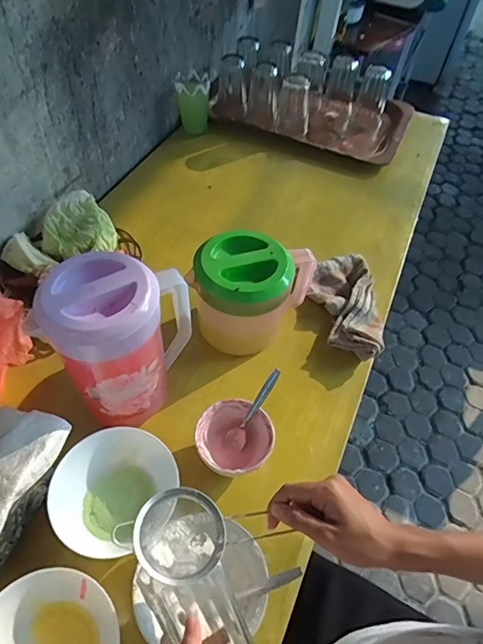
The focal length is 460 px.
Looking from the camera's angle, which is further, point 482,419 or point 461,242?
point 461,242

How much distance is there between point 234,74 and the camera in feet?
3.498

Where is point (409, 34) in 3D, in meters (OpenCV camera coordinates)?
(0.691, -1.184, 1.875)

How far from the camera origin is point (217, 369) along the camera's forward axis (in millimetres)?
683

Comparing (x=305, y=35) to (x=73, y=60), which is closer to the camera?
(x=73, y=60)

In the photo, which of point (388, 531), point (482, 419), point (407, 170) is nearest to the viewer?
point (388, 531)

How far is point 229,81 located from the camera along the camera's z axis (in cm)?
107.7

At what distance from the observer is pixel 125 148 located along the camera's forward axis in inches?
37.69

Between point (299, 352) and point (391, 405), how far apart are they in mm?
936

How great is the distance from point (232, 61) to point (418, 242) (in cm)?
124.0

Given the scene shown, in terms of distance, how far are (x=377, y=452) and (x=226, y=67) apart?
3.799 ft

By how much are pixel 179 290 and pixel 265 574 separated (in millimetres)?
331

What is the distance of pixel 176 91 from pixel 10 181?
0.485 meters

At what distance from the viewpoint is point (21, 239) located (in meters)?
0.730

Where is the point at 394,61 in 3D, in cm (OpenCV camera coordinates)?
(70.3, -120.3, 209.8)

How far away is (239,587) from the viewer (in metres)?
0.495

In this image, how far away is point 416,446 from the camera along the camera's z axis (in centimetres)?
145.0

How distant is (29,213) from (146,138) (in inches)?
14.30

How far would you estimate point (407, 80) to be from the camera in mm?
2466

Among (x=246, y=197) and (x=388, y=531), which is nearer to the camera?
(x=388, y=531)

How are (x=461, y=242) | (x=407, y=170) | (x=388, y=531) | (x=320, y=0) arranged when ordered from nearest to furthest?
(x=388, y=531), (x=407, y=170), (x=320, y=0), (x=461, y=242)

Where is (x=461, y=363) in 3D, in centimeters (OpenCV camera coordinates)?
(79.7, 14.9, 164.9)

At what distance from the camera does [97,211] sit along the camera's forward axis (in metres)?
0.760
